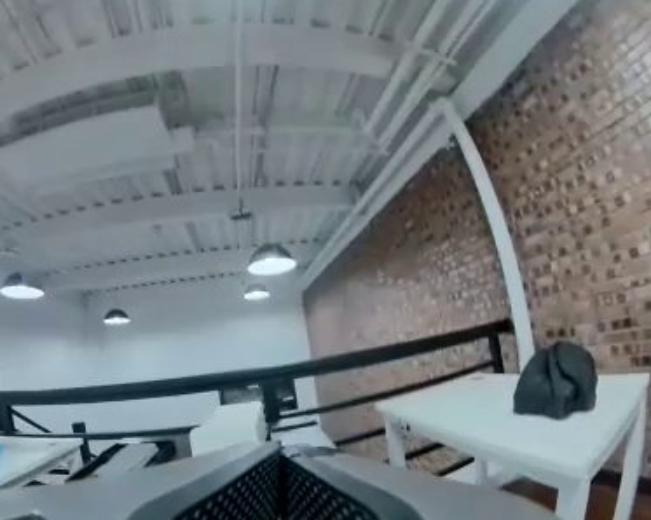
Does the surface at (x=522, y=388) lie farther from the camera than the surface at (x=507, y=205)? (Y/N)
N
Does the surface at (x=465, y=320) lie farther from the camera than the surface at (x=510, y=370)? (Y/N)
Y
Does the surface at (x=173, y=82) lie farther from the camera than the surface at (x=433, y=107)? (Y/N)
N
